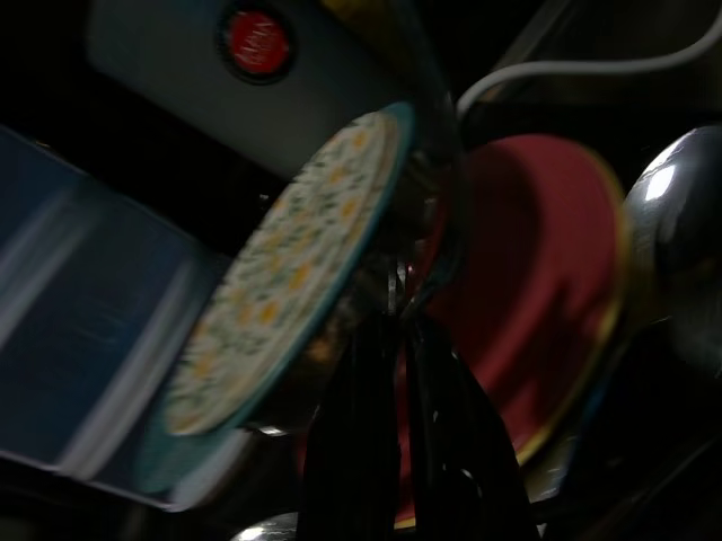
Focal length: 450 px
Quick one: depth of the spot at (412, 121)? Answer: 16.0 centimeters.
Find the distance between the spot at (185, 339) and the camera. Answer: 35.0 centimeters.
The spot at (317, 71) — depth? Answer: 28.8 centimeters.
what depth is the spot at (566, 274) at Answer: 18.7 centimeters.
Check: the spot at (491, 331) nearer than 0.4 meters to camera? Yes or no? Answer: Yes.
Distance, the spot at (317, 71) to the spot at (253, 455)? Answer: 31.2 centimeters.
